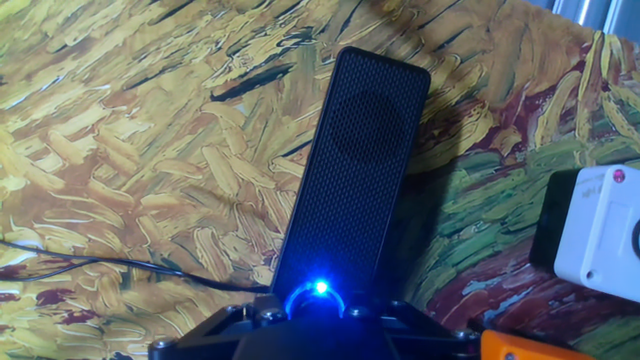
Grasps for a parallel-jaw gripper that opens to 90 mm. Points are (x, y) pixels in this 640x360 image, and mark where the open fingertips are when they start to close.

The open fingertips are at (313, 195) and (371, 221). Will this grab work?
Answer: No

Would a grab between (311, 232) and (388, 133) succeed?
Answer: No

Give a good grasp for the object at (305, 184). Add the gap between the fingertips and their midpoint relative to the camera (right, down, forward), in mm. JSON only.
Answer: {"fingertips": [[289, 165], [409, 200]], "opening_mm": 81, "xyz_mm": [17, 5, 292]}

